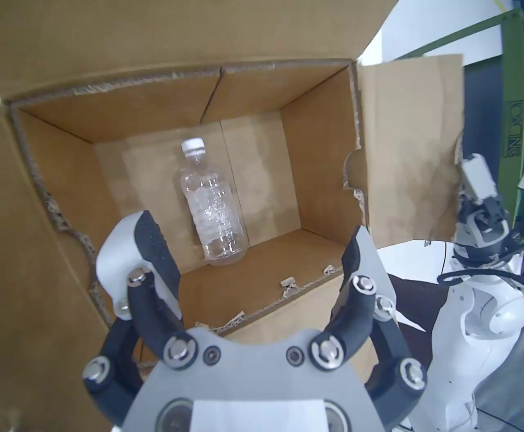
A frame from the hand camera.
**Question:** What is the real-world size of the bottle at its longest? Answer in centimeters. No need to be exact. Reply in plain English.
**Answer:** Probably 19 centimeters.

**Question:** Checking: how far is the box from my camera right now? Answer in centimeters. No need to be exact. Reply in plain English.
**Answer:** Close to 28 centimeters.

**Question:** the bottle how wide
Answer in centimeters. No need to be exact. Reply in plain English.
**Answer:** Just about 7 centimeters.

**Question:** Let me know the depth of the bottle. Answer in centimeters. No need to be exact. Reply in plain English.
**Answer:** Estimated at 29 centimeters.

